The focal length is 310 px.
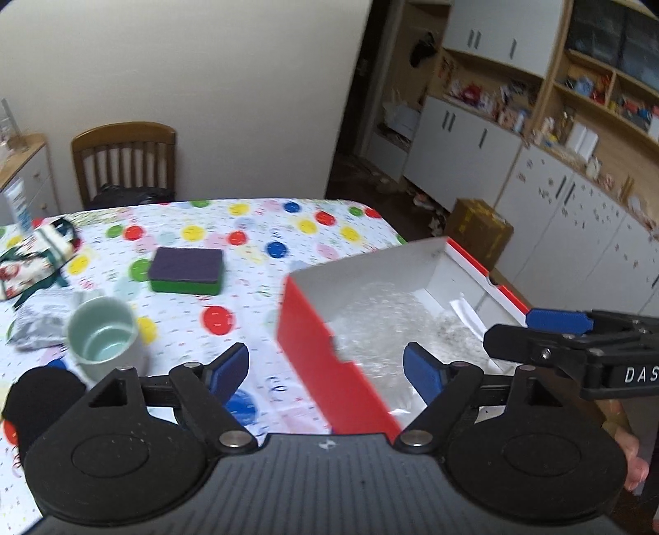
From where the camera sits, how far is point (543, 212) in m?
1.467

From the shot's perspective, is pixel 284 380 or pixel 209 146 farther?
pixel 209 146

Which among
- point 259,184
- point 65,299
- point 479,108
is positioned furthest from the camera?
point 479,108

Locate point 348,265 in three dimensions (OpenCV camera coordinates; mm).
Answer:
(24, -9, 345)

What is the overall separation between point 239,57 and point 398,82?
2197 millimetres

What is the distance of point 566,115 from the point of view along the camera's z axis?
4.435 ft

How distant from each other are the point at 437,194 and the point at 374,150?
94.4 centimetres

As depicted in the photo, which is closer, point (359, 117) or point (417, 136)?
point (417, 136)

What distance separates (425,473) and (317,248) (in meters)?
0.483

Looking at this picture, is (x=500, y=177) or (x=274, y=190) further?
(x=500, y=177)

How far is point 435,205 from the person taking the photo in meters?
2.396

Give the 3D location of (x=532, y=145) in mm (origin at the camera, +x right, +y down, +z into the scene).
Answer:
(1241, -772, 1435)

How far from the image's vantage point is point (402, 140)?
2.547 m

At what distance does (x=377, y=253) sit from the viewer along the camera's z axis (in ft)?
1.190

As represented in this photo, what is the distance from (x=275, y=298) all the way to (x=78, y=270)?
31.6 centimetres

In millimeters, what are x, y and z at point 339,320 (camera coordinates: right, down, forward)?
(17, 61, 402)

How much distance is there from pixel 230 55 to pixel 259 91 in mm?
190

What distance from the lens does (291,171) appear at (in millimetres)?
1304

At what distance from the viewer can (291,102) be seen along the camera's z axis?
1.087 m

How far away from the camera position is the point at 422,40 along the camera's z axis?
2.211 m

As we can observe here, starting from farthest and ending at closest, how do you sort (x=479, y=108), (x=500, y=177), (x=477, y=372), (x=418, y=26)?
(x=418, y=26), (x=479, y=108), (x=500, y=177), (x=477, y=372)

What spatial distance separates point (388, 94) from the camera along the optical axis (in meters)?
2.604

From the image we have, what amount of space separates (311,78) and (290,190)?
0.520m
